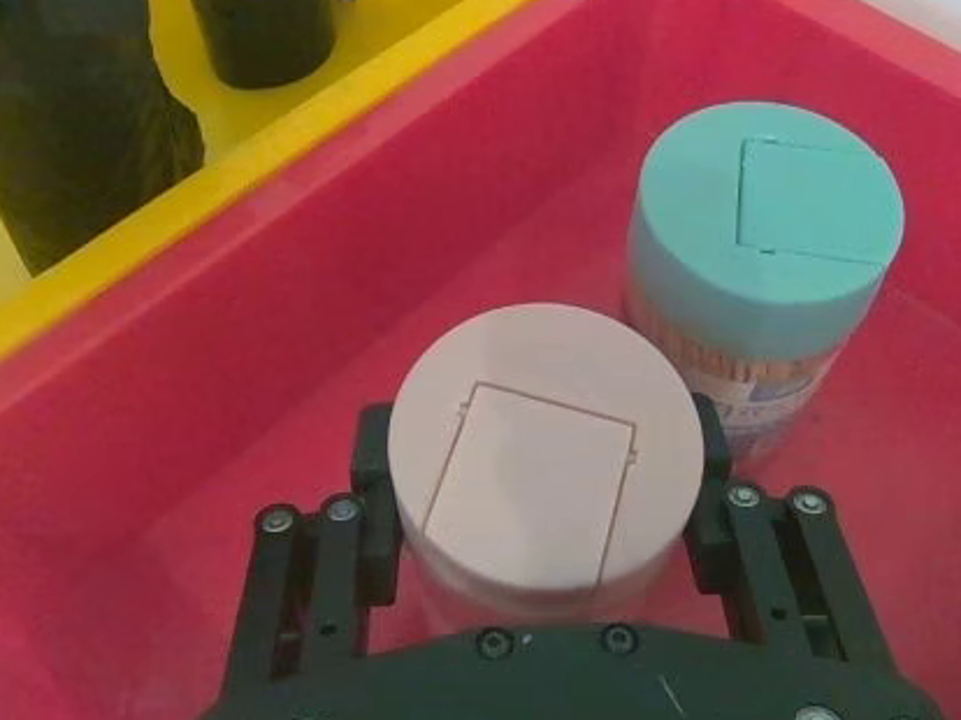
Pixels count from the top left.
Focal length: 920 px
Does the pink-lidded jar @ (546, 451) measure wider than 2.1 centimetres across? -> yes
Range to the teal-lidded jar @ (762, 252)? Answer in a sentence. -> It's about 16.3 centimetres away.
